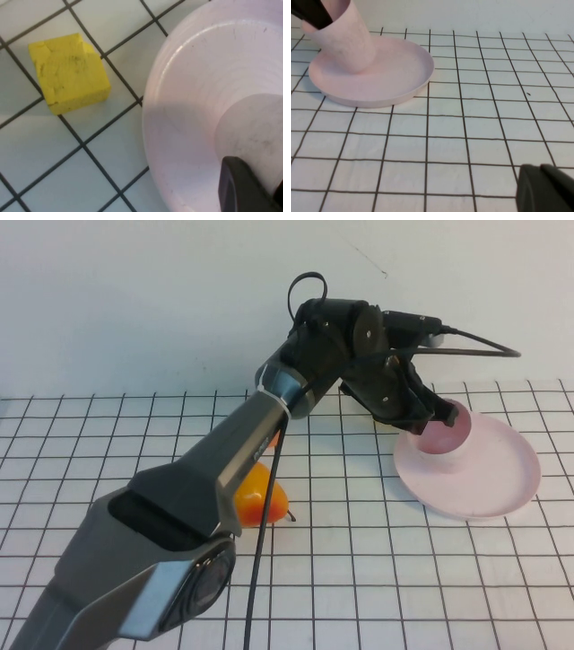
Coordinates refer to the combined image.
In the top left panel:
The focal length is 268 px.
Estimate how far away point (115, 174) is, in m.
0.178
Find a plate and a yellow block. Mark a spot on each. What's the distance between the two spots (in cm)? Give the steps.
Plate: pixel (185, 88), depth ~ 19.3 cm
Yellow block: pixel (68, 73), depth ~ 15.2 cm
Offset in the image plane ~ 7.3 cm
Depth offset = 19.3 - 15.2 = 4.1 cm
Distance = sqrt(offset in the image plane**2 + depth offset**2) = sqrt(7.3**2 + 4.1**2) = 8.4 cm
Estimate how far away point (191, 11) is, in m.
0.210
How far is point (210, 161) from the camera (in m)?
0.188
